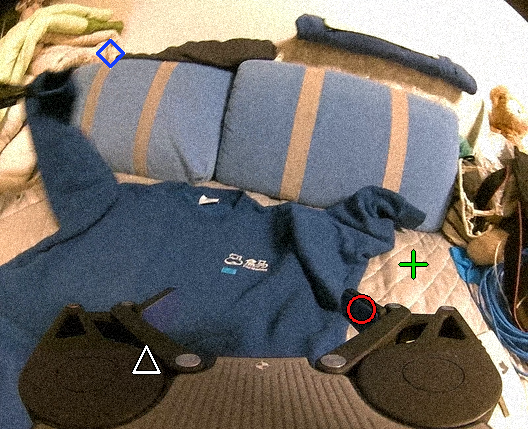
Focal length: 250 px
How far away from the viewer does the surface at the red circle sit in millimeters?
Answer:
101 mm
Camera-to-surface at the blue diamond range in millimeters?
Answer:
667 mm
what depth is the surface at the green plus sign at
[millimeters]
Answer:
400 mm
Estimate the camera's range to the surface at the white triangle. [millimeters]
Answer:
53 mm
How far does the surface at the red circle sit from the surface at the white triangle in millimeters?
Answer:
89 mm
